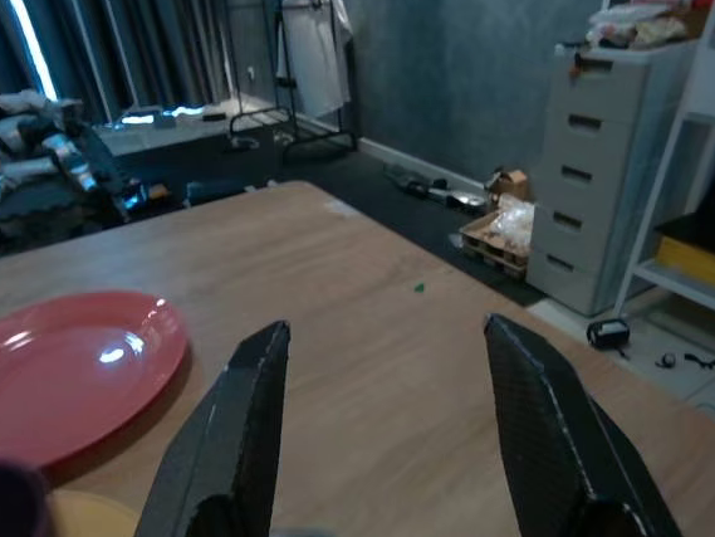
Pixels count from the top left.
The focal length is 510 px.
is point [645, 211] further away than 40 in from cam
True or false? true
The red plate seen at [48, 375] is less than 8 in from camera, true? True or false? false
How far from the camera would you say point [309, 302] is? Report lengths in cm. It's about 46.1 cm away.
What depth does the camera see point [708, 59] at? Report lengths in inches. It's about 47.8 in away.
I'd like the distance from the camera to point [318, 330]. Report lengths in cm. Close to 42.4 cm.
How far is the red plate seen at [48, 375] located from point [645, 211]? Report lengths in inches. ~56.2 in
